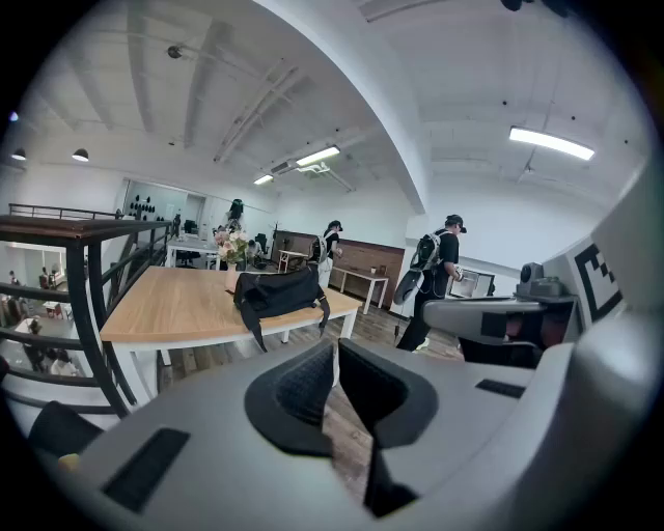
Checking: how far is the bag at (277, 291) from my camera right now?
A: 0.61 metres
B: 1.21 metres
C: 0.31 metres
A
What depth does the camera see the spot at (191, 210) at?
A: 2.35 metres
B: 8.09 metres
C: 4.36 metres
C
How much distance lies between the spot at (470, 199) and the bag at (277, 291), point to point?
A: 1.72 metres
B: 3.43 metres
C: 0.43 metres
D: 0.86 metres
B
What's the distance from my viewpoint to the spot at (311, 208)?
A: 8.54 metres
B: 4.75 metres
B
Camera-to-spot at (358, 351) range?
A: 0.05 metres
B: 0.09 metres
B
I'd like the distance from the camera to the spot at (470, 199).
A: 4.37 metres
B: 2.20 metres
C: 1.11 metres
D: 0.56 metres
B
Determine whether the spot at (222, 251) or the spot at (225, 203) is closer to the camera.
A: the spot at (222, 251)
B: the spot at (225, 203)
A
